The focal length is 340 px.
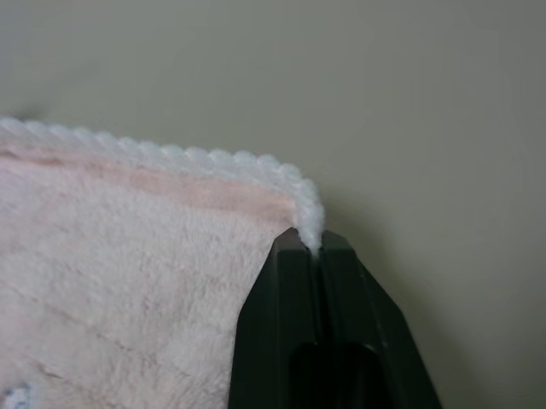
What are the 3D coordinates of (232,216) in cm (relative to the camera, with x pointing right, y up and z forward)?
(-1.1, -0.4, 10.1)

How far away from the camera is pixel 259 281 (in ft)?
0.233

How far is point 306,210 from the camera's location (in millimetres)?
87

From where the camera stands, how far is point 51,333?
90mm

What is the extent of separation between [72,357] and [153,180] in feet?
0.182

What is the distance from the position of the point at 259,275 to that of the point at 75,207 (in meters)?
0.076

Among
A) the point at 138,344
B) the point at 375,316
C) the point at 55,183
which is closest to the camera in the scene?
the point at 375,316

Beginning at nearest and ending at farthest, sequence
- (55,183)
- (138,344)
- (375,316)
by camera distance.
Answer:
(375,316) → (138,344) → (55,183)

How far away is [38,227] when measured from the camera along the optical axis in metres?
0.111

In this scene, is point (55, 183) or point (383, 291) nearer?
point (383, 291)

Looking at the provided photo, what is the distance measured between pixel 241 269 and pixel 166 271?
0.022 meters

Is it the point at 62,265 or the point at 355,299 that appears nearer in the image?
the point at 355,299

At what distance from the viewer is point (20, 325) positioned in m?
0.093

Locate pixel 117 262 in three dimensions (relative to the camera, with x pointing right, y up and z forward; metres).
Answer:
(-0.045, -0.017, 0.099)

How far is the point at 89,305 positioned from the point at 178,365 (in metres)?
0.032

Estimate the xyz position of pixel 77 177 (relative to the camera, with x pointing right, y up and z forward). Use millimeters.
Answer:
(-67, 9, 117)

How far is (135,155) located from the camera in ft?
0.372

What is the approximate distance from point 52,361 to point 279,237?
0.067m

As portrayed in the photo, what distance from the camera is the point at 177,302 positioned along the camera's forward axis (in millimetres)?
91

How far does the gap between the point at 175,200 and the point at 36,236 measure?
48 mm

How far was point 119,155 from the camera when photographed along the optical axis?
11.5 cm

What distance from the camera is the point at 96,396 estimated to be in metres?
0.079
